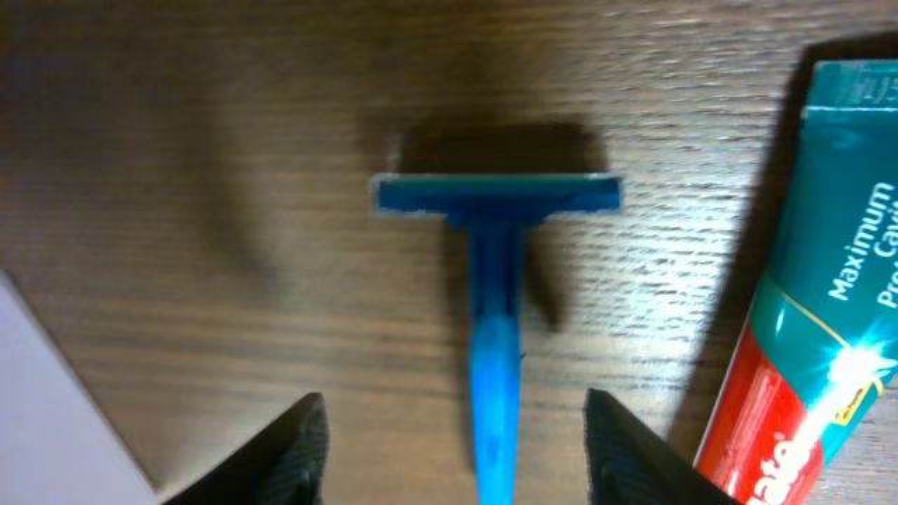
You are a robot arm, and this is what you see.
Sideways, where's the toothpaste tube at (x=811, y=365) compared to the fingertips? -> 0.069 meters to the right
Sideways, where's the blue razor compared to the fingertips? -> 0.008 meters to the right
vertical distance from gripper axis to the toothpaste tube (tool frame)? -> 0.017 meters up
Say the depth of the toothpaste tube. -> 0.084 meters
